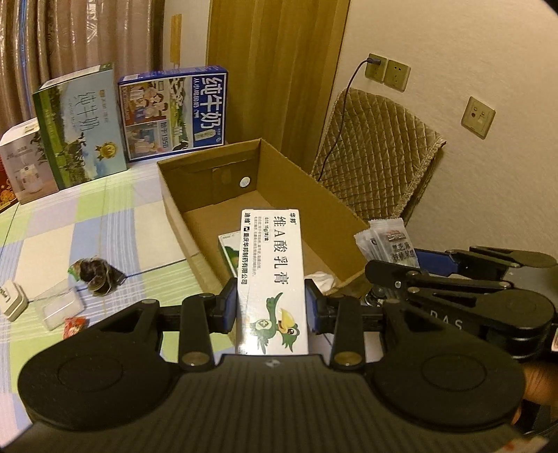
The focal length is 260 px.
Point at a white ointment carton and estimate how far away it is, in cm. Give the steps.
Position in the image: (272, 278)
Edge pixels: (237, 282), (303, 282)
Apparent size = 303 - 237 = 66 px
Real size ≈ 3.7 cm
Distance from the camera = focal length · real size / apparent size = 260 · 3.7 / 66 = 14.6 cm
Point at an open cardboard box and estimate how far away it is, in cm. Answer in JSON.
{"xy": [342, 206], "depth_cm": 37.8}
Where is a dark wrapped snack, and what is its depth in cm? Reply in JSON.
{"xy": [95, 275], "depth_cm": 33.9}
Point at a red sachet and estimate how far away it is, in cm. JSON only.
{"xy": [73, 325], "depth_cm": 28.4}
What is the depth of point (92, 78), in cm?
40.0
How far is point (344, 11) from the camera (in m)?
0.695
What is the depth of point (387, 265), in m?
0.174
